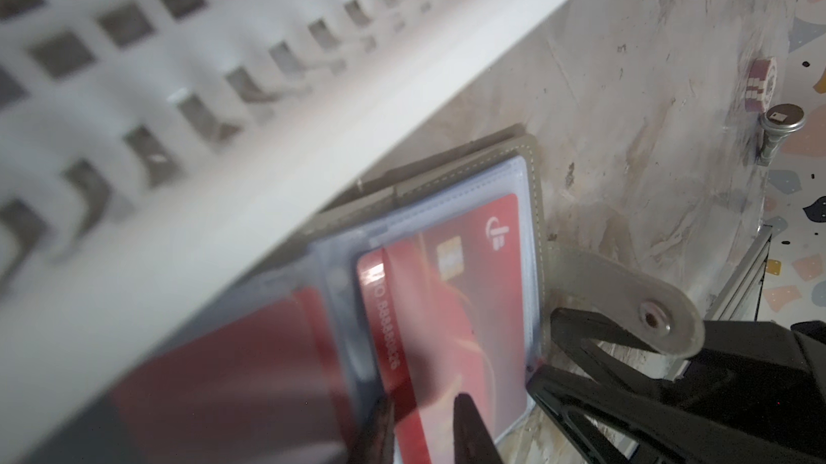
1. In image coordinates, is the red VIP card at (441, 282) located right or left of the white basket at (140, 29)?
right
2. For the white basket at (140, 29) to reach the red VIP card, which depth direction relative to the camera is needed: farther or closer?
farther
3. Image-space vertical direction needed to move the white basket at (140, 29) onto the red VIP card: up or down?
down
